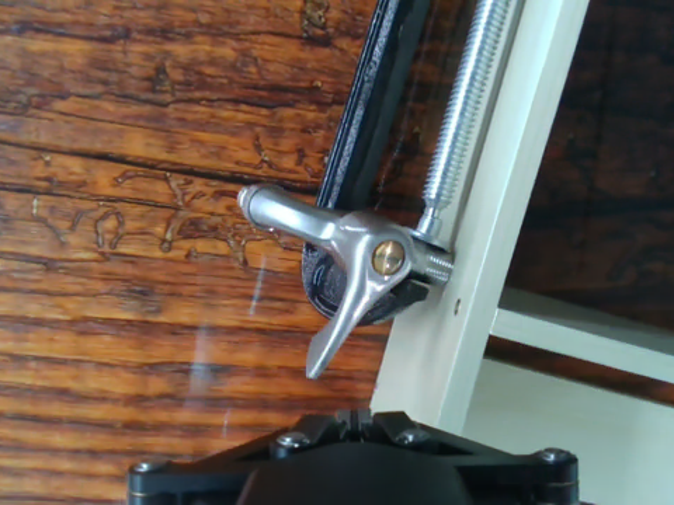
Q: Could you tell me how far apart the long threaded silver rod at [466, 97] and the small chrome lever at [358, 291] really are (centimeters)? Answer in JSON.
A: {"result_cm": 12}
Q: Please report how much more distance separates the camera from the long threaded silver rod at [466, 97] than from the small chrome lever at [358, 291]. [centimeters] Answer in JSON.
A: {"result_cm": 5}
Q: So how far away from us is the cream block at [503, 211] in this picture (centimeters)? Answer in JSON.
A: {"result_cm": 26}
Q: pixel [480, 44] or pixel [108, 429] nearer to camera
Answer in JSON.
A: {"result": "pixel [480, 44]"}
